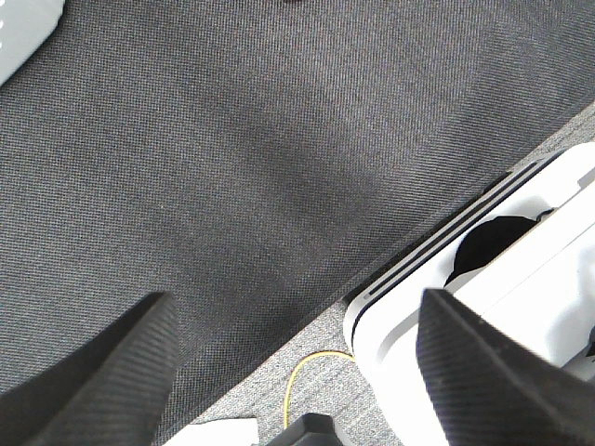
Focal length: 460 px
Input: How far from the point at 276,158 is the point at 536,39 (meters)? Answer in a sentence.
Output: Measured point to point, the point at 536,39 and the point at 276,158 are 0.181 m apart.
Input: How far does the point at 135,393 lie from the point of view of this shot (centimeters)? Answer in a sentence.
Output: The z-distance from the camera to the point at 135,393 is 9.3 cm.
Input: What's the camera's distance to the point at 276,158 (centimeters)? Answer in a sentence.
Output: The point at 276,158 has a depth from the camera of 28.5 cm.
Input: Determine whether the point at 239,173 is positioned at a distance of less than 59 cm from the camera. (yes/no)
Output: yes
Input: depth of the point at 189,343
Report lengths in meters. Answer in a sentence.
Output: The distance between the lens and the point at 189,343 is 0.278 m.
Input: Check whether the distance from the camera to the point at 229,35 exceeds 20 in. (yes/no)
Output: no
